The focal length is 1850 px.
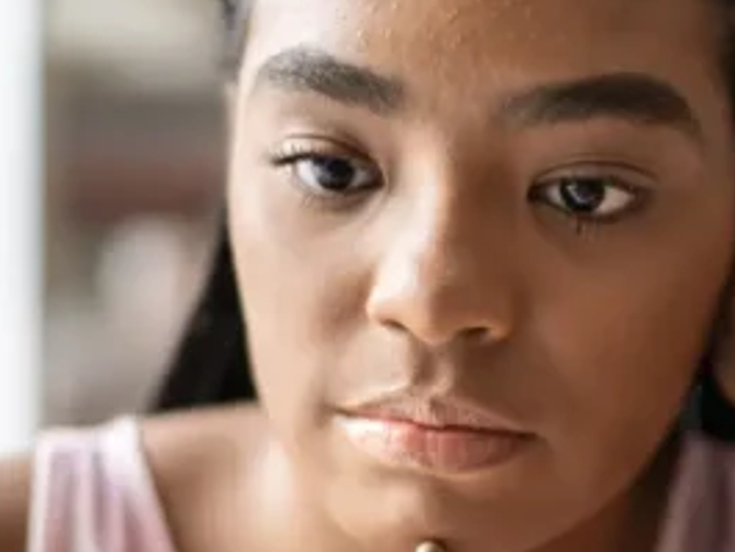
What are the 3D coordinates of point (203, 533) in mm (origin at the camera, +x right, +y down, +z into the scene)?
(-40, 63, 464)

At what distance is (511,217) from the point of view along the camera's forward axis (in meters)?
0.40

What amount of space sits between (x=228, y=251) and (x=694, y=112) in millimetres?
115

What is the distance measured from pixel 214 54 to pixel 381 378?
0.10m

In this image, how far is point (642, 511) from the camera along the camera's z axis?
456mm

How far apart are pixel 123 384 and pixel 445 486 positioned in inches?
4.3

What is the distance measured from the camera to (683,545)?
46 cm

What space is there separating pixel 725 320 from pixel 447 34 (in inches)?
4.0

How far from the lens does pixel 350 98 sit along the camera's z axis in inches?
15.8

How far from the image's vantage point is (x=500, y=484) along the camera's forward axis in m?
0.41

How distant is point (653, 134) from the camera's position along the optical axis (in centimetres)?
41

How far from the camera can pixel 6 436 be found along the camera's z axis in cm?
48

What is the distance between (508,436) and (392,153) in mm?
69

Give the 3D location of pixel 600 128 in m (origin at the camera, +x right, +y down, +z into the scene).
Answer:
(0.05, -0.03, 0.40)

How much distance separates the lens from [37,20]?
21.4 inches

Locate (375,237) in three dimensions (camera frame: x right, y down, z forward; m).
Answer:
(0.00, -0.01, 0.40)

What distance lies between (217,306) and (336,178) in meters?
0.06

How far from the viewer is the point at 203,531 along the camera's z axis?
1.52 feet

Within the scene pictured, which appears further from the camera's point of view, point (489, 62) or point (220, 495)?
point (220, 495)
